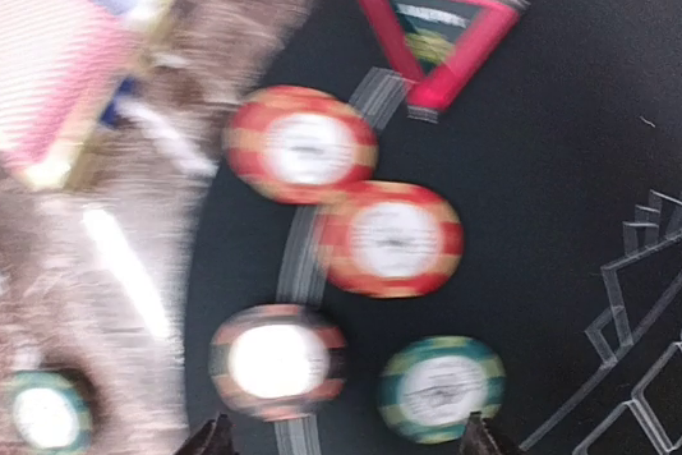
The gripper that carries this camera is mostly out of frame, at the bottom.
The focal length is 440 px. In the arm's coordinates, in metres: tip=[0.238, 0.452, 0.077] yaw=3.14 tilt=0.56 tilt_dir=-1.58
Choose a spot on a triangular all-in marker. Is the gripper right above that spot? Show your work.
Triangular all-in marker: pixel (437, 24)
Going straight down, the gripper lands at: (348, 381)
Error right in the image ≈ 0.037 m
Error up in the image ≈ 0.137 m
Image right, in the arm's axes = (cos(yaw), sin(yaw)) = (cos(3.14), sin(3.14)) = (-1.000, 0.002)
Image up, in the arm's axes = (-sin(yaw), cos(yaw)) = (-0.002, -1.000)
Move = error right · image right + error up · image up = 0.037 · (-1.000, 0.002) + 0.137 · (-0.002, -1.000) = (-0.037, -0.137) m
New position = tip + move = (0.238, 0.452) + (-0.037, -0.137) = (0.201, 0.315) m
Distance to move = √((-0.037)² + (-0.137)²) = 0.142 m
Lined up (within 0.02 m)? 0.142 ≥ 0.02, so no
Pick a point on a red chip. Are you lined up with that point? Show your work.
Red chip: pixel (298, 143)
Going straight down, the gripper lands at: (348, 381)
Error right in the image ≈ -0.017 m
Error up in the image ≈ 0.086 m
Image right, in the arm's axes = (cos(yaw), sin(yaw)) = (cos(3.14), sin(3.14)) = (-1.000, 0.002)
Image up, in the arm's axes = (-sin(yaw), cos(yaw)) = (-0.002, -1.000)
Move = error right · image right + error up · image up = -0.017 · (-1.000, 0.002) + 0.086 · (-0.002, -1.000) = (0.017, -0.086) m
New position = tip + move = (0.238, 0.452) + (0.017, -0.086) = (0.255, 0.366) m
Distance to move = √(0.017² + (-0.086)²) = 0.088 m
Lined up (within 0.02 m)? 0.088 ≥ 0.02, so no
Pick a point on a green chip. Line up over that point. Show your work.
Green chip: pixel (439, 380)
Going straight down, the gripper lands at: (348, 381)
Error right in the image ≈ 0.032 m
Error up in the image ≈ 0.002 m
Image right, in the arm's axes = (cos(yaw), sin(yaw)) = (cos(3.14), sin(3.14)) = (-1.000, 0.002)
Image up, in the arm's axes = (-sin(yaw), cos(yaw)) = (-0.002, -1.000)
Move = error right · image right + error up · image up = 0.032 · (-1.000, 0.002) + 0.002 · (-0.002, -1.000) = (-0.032, -0.002) m
New position = tip + move = (0.238, 0.452) + (-0.032, -0.002) = (0.206, 0.450) m
Distance to move = √((-0.032)² + (-0.002)²) = 0.032 m
Already lined up (within 0.02 m)? 0.032 ≥ 0.02, so no
